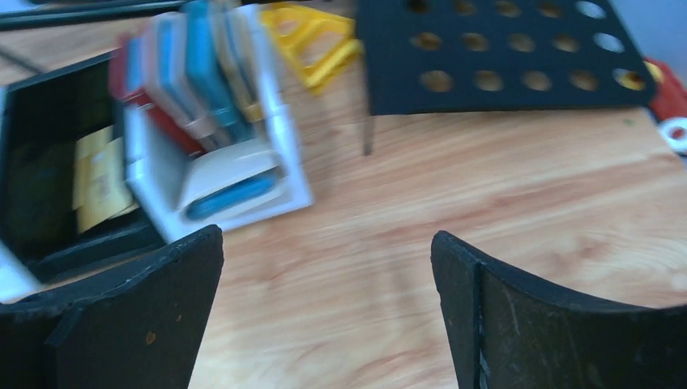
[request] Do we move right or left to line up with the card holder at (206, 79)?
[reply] The answer is left.
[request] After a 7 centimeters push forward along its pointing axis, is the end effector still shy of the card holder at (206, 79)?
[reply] yes
